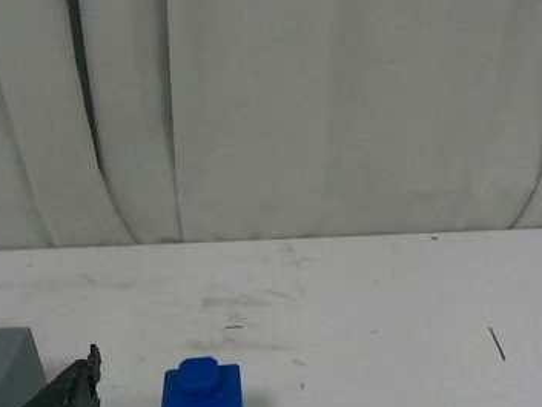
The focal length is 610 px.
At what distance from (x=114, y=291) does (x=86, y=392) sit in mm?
474

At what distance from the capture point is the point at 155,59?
49.0cm

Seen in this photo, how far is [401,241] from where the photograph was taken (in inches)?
24.01

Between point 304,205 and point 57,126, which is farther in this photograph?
point 304,205

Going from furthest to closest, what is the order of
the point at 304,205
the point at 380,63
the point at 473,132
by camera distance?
1. the point at 304,205
2. the point at 473,132
3. the point at 380,63

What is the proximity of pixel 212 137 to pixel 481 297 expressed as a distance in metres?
0.272

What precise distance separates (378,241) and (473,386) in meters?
0.201

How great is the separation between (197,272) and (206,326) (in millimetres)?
78

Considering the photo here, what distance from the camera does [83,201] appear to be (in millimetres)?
570

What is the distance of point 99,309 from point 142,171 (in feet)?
0.421

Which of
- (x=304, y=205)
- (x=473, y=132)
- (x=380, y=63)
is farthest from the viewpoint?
(x=304, y=205)

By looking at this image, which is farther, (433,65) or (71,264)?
(71,264)

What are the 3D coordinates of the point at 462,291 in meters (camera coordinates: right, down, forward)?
(0.170, 0.078, 0.537)

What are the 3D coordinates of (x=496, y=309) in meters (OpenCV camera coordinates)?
(0.192, 0.090, 0.515)

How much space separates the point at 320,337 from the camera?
0.492 m

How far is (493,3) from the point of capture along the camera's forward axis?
479 mm

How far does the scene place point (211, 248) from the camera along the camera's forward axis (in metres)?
0.612

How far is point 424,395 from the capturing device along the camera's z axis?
1.418ft

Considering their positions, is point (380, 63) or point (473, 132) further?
point (473, 132)

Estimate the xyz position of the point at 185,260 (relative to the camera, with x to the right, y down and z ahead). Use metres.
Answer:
(-0.083, 0.056, 0.594)

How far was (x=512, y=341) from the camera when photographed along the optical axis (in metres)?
0.480

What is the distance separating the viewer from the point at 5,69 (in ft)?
1.585

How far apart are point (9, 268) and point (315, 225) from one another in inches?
11.82
